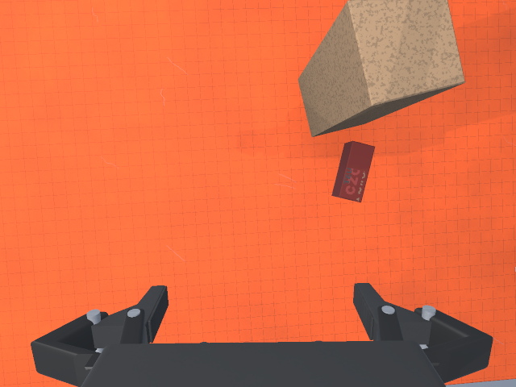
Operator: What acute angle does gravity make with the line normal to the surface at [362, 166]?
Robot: about 0°
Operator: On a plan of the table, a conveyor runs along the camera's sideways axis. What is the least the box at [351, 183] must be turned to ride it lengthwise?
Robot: about 76°
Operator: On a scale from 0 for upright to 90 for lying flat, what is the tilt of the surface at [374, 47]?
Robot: about 90°
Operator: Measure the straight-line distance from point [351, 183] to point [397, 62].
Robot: about 14.5 centimetres
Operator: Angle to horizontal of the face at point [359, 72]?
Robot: about 90°
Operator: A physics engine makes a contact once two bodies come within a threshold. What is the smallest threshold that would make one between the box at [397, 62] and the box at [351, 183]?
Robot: about 1.3 centimetres
